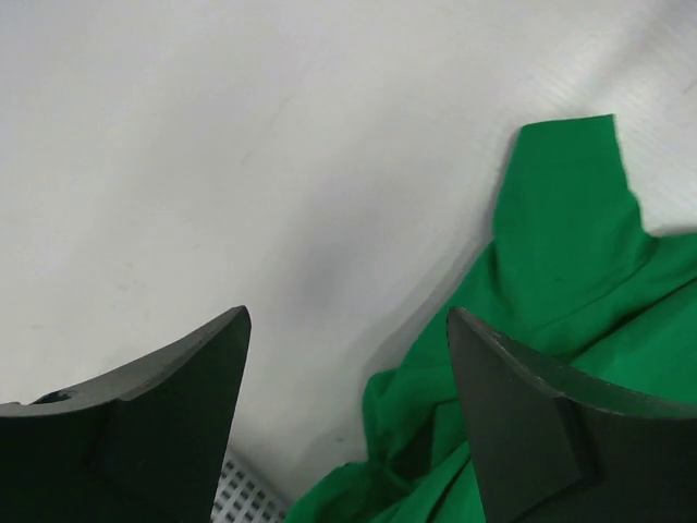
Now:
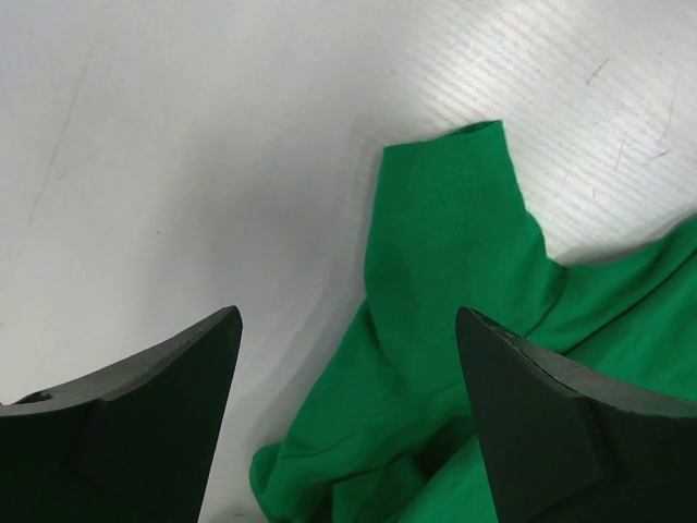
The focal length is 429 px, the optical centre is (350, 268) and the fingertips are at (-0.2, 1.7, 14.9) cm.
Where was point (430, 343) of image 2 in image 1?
[540, 281]
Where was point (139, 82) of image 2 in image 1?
[347, 74]
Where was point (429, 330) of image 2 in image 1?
[541, 270]
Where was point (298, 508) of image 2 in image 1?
[403, 423]
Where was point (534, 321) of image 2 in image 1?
[628, 272]
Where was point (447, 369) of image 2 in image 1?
[551, 307]
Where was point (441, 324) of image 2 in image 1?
[550, 265]
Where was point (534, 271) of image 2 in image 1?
[630, 234]
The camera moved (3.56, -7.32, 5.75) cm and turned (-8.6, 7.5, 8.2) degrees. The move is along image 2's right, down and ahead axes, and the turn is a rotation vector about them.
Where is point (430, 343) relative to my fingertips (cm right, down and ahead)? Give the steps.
Match in image 1: (540, 281)
Lens distortion: small
Without the rotation = (540, 281) rotated by (8.6, -7.5, -8.2) degrees = (473, 195)
Shift in y = 195 - 343 = -148 px
Pixels from centre = 195 - 268 = -73 px
Depth = (focal length × move down - pixels from centre × move ahead) / shift = (429 × (-7.32) - (-73) × 5.75) / (-148) = (-3140.28 - (-419.75)) / (-148) = -2720.53 / (-148) = 18.4 cm
Right of the camera = (x - centre x) × depth / focal length = (430 - 350) × 18.4 / 429 = 3.4 cm
Down from the camera = (y - centre y) × depth / focal length = (343 - 268) × 18.4 / 429 = 3.2 cm
Offset = (right, down, depth) - fingertips = (3.4, 3.2, 18.4) - (-0.2, 1.7, 14.9) = (3.6, 1.5, 3.5) cm
Between the fingers? no
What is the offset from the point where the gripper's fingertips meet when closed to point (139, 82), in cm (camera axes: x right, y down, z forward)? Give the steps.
Match in image 1: (347, 74)
Lens distortion: small
Without the rotation = (347, 74) rotated by (8.6, -7.5, -8.2) degrees = (252, -6)
Shift in x = 252 - 139 = 113 px
Pixels from centre = 252 - 350 = -98 px
Depth = (focal length × move right - pixels from centre × move ahead) / shift = (429 × 3.56 - (-98) × 5.75) / 113 = (1527.24 - (-563.5)) / 113 = 2090.74 / 113 = 18.5 cm
Right of the camera = (x - centre x) × depth / focal length = (139 - 350) × 18.5 / 429 = -9.1 cm
Down from the camera = (y - centre y) × depth / focal length = (82 - 268) × 18.5 / 429 = -8.0 cm
Offset = (right, down, depth) - fingertips = (-9.1, -8.0, 18.5) - (-0.2, 1.7, 14.9) = (-8.9, -9.7, 3.6) cm
Between the fingers? no
